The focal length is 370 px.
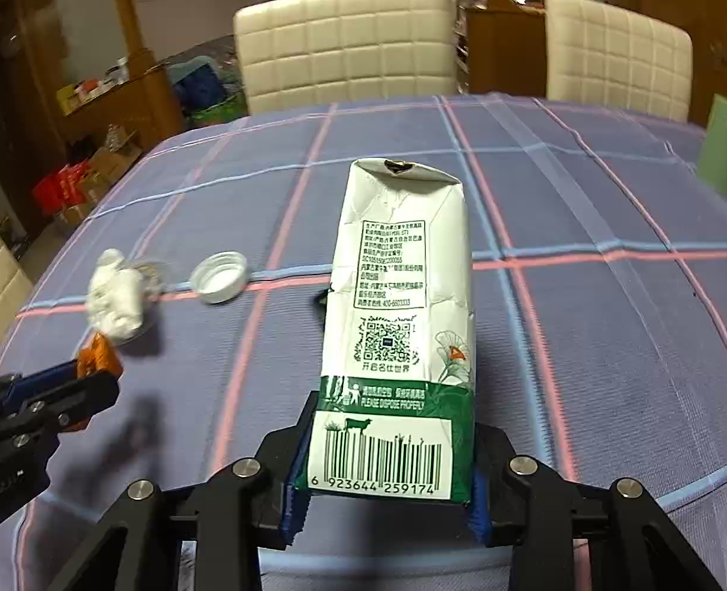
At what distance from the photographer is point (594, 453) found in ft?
0.414

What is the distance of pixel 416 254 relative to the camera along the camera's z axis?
0.326 feet

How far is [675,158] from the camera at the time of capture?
307 millimetres

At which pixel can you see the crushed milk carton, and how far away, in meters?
[400,319], 0.091 meters

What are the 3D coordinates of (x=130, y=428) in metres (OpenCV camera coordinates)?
(-0.134, 0.073, 0.166)

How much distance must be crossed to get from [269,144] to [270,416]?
34.7 cm

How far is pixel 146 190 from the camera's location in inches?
15.25

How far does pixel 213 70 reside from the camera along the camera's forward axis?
2153 millimetres

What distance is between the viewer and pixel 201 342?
203 millimetres

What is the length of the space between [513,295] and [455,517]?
0.127 metres

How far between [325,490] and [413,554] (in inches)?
2.83

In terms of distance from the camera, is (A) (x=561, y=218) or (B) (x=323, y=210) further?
(B) (x=323, y=210)

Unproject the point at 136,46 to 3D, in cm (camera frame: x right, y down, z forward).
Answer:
(-139.6, -151.0, 148.7)

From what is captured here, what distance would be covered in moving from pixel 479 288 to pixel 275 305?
121mm

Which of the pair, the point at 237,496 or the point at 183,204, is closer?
the point at 237,496

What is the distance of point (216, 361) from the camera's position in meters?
0.192

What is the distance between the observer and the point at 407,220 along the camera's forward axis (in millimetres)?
105

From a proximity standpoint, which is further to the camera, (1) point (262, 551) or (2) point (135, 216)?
(2) point (135, 216)
